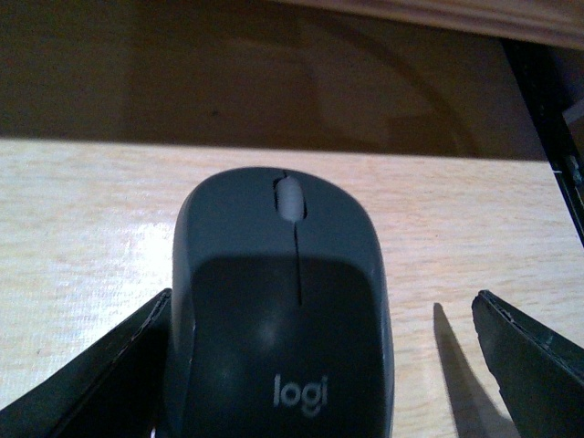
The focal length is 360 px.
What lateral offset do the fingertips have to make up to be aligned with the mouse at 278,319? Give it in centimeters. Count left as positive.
1.1
